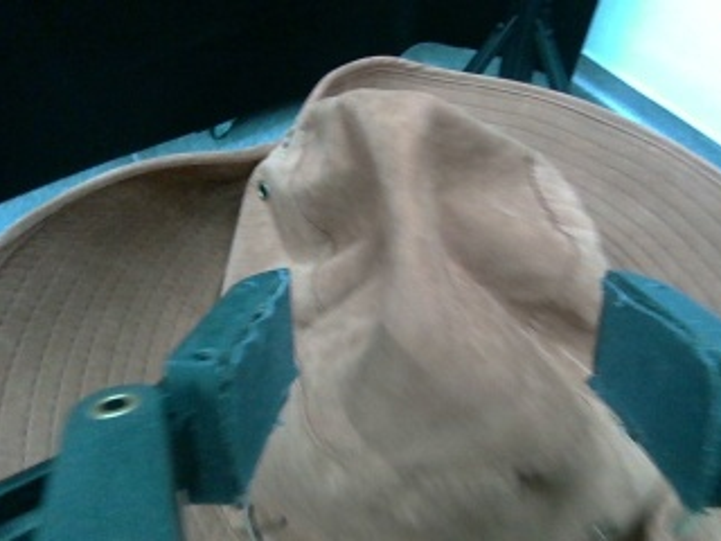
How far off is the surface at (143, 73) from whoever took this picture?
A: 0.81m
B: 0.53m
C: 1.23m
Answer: C
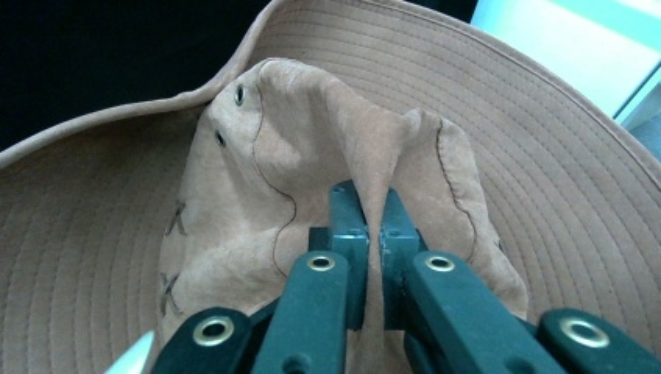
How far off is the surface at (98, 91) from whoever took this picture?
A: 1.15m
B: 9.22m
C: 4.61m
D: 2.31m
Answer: A
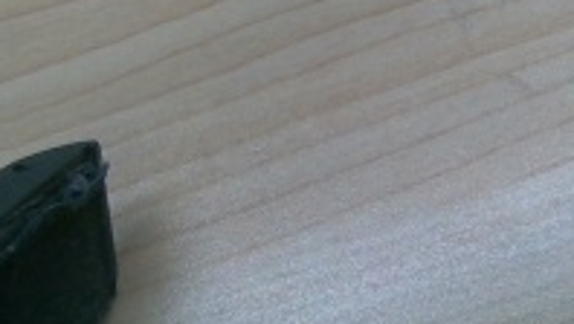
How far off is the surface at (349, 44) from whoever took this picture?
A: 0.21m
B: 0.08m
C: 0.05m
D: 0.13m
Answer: D
